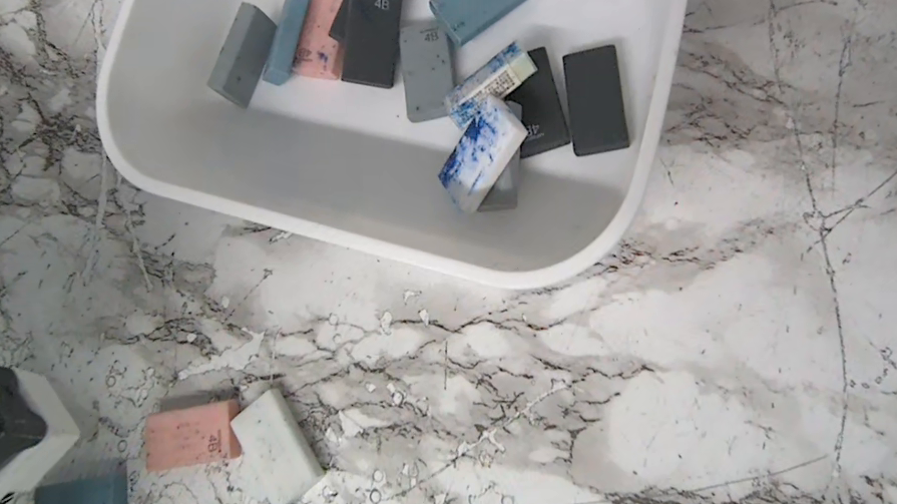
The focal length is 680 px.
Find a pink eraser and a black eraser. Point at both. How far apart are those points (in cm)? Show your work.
Pink eraser: at (185, 435), depth ≈ 31.9 cm
Black eraser: at (593, 84), depth ≈ 31.1 cm
Offset in the image plane ≈ 24.5 cm
Depth offset = 31.9 - 31.1 = 0.8 cm
Total distance = √(offset in the image plane² + depth offset²) = √(24.5² + 0.8²) = 24.5 cm
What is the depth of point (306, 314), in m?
0.329
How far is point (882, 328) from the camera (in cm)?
27.4
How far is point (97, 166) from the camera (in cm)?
37.6
